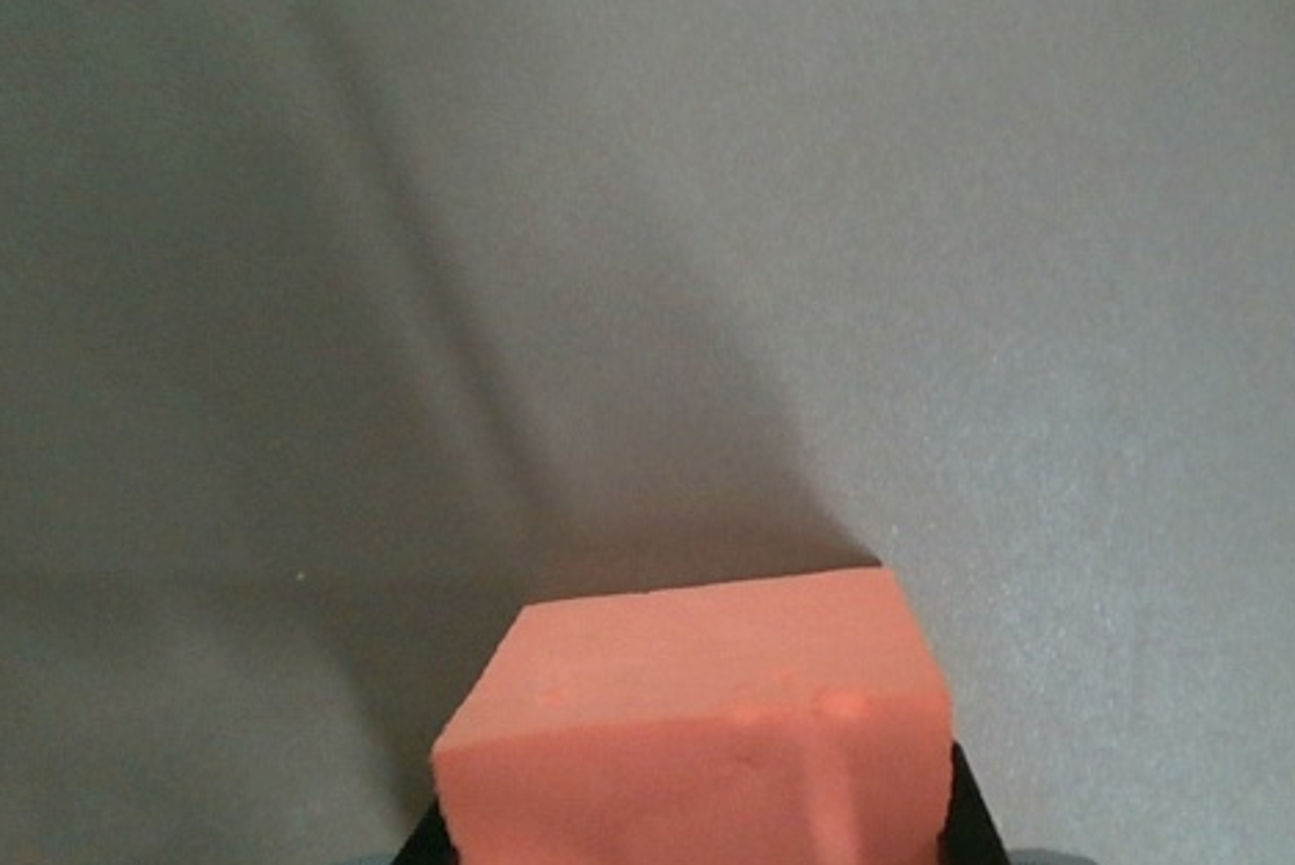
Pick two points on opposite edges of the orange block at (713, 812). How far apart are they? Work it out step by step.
True size: about 5.9 cm
Edges: (445, 812), (945, 812)
Size in the image = 945 - 445 = 500 px
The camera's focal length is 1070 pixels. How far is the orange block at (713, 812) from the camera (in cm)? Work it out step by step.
Depth = focal length * true size / size in the image = 1070 * 5.9 / 500 = 12.6 cm
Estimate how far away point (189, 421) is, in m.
0.173
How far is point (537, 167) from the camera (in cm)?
17.5
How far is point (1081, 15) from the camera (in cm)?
18.2
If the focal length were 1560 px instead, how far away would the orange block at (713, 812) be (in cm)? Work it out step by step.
Depth = focal length * true size / size in the image = 1560 * 5.9 / 500 = 18.4 cm
